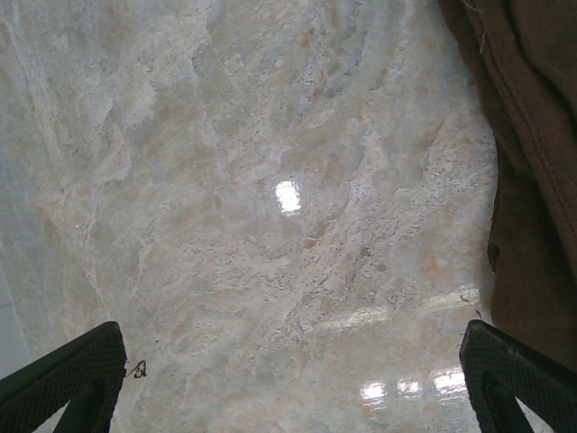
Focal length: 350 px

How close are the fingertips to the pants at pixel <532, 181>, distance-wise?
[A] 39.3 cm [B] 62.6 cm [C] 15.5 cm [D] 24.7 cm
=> C
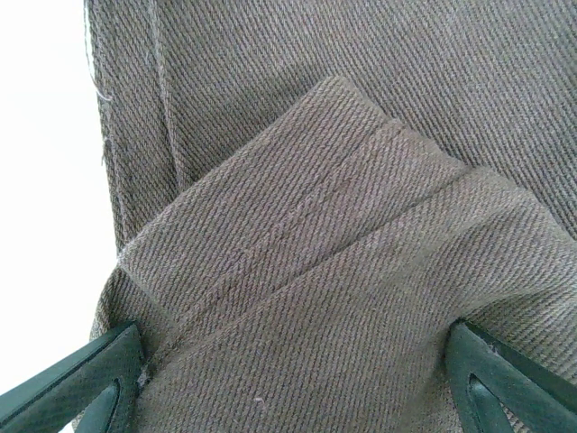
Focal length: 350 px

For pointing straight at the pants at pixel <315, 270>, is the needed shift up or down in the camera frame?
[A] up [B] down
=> A
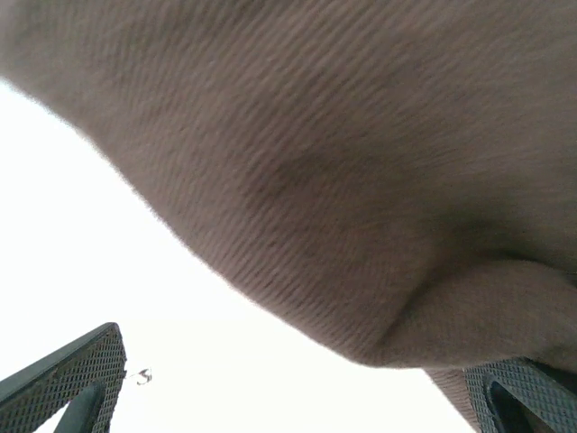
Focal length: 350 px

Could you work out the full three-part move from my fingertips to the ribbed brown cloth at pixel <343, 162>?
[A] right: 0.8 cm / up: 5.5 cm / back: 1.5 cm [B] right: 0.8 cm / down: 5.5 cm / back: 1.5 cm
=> A
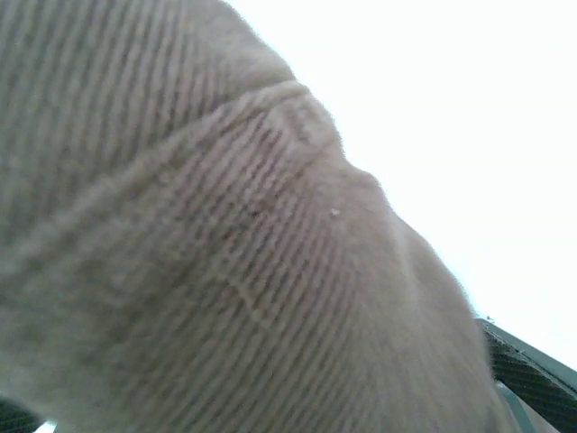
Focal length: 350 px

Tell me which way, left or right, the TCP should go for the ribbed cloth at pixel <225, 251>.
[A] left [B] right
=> A
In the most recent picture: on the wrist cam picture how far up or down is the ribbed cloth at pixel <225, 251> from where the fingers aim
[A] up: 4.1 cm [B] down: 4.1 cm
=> A
